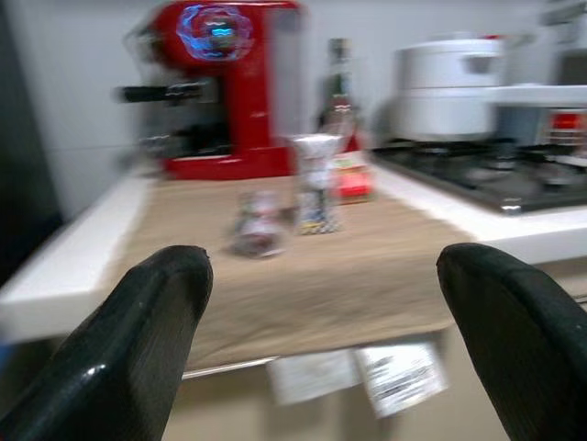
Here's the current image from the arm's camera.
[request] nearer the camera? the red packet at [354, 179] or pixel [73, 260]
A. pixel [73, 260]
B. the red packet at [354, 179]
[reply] A. pixel [73, 260]
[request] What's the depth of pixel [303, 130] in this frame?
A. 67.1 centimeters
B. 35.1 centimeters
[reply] A. 67.1 centimeters
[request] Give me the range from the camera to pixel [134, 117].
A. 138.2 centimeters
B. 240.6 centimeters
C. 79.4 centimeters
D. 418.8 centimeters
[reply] C. 79.4 centimeters
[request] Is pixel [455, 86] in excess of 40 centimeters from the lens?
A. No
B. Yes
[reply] B. Yes
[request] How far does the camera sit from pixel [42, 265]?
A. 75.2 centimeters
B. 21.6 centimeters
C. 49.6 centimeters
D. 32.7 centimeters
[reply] D. 32.7 centimeters
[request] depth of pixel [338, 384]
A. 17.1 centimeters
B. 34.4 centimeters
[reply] B. 34.4 centimeters
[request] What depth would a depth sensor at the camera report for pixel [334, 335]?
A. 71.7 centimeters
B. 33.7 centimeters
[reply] B. 33.7 centimeters
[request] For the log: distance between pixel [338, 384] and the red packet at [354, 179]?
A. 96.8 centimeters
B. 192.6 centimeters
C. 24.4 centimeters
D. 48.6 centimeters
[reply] C. 24.4 centimeters
